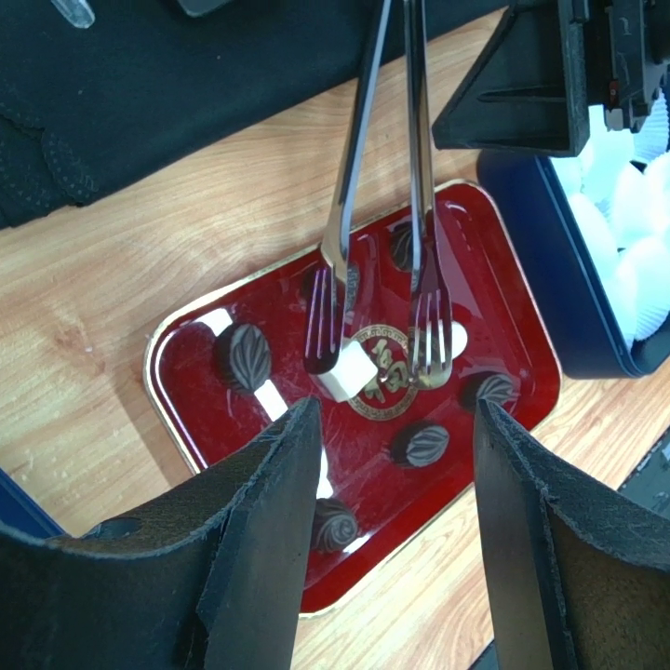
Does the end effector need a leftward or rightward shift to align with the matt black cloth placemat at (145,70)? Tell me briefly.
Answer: I'm going with left.
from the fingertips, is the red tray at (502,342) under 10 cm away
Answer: no
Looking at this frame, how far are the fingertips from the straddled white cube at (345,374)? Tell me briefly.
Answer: 17.8 cm, roughly.
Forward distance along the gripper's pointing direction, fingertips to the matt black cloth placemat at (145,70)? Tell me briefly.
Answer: The matt black cloth placemat at (145,70): 19.3 cm.
